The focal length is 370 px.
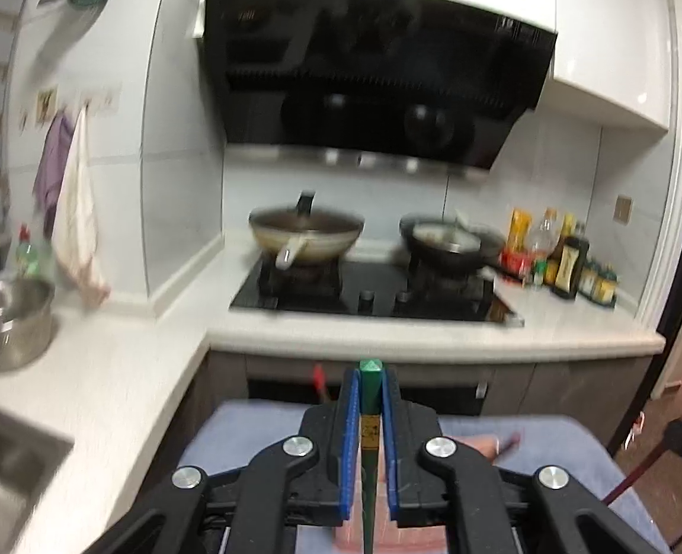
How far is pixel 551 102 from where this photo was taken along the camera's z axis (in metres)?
1.033

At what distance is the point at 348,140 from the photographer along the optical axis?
1087 mm

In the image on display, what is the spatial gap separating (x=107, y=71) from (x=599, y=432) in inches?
68.29

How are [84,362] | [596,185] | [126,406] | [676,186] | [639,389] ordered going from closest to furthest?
[126,406] → [84,362] → [676,186] → [639,389] → [596,185]

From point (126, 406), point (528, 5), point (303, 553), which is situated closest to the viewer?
point (303, 553)

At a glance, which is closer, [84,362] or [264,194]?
[84,362]

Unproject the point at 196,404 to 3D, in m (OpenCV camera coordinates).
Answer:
(-0.308, 0.266, 0.692)

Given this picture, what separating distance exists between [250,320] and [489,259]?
1.999 ft

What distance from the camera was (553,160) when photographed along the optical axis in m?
1.191

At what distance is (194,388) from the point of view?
2.255 ft

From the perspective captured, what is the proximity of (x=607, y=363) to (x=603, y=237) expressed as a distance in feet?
1.923

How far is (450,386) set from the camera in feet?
2.717

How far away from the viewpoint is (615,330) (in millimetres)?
877

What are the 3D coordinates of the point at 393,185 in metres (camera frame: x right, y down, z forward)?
(0.178, -0.317, 1.230)

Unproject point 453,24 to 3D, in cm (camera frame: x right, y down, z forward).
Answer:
(25.8, -61.1, 69.3)

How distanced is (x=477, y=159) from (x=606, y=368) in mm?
782

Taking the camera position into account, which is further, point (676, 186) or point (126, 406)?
point (676, 186)

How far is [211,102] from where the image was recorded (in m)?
0.954

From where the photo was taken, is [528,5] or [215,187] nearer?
[528,5]

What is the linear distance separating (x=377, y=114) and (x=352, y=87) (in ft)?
0.407

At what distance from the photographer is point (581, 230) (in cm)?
101.9

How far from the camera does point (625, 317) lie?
973mm

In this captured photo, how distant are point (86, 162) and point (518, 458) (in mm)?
1004
